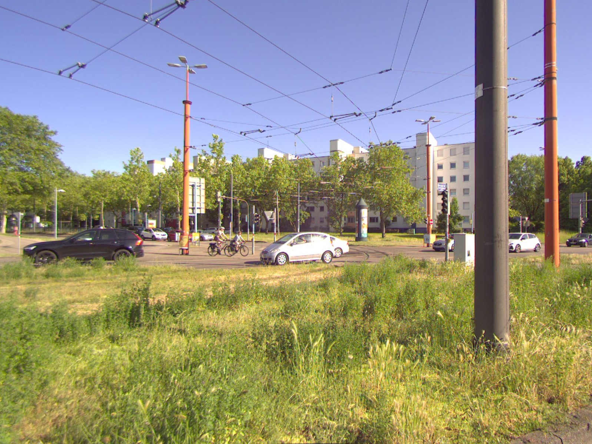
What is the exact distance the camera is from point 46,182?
60.7 meters

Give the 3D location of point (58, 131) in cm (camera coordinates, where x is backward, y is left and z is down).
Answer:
(-6431, 3986, -1464)

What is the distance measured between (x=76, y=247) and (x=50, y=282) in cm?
780

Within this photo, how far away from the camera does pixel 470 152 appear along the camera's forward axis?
11.6 feet

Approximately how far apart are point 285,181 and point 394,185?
17450 millimetres

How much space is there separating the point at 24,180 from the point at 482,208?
71.6 metres

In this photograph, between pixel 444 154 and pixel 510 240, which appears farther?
pixel 444 154

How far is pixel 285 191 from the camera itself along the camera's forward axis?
6959cm

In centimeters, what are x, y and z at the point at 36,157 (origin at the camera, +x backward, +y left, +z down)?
(-6134, 4140, -987)

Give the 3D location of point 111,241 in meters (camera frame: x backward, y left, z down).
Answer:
(-17.31, 8.43, 0.88)

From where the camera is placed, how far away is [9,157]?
5868cm

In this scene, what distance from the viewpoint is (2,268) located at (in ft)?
35.3

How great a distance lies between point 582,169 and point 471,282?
267 feet

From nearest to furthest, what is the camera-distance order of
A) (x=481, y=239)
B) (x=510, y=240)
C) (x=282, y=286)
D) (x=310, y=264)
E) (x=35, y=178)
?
1. (x=481, y=239)
2. (x=282, y=286)
3. (x=310, y=264)
4. (x=510, y=240)
5. (x=35, y=178)

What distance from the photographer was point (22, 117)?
60.6 metres

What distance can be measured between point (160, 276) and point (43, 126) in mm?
65525

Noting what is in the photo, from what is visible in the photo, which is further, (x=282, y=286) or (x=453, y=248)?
(x=453, y=248)

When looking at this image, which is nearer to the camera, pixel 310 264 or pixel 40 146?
pixel 310 264

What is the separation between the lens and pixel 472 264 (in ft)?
11.5

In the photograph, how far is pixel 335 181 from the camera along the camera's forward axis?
59171mm

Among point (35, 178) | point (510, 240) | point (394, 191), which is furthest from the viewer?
point (35, 178)

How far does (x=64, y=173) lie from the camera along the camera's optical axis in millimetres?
63620

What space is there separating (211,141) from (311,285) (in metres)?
45.5
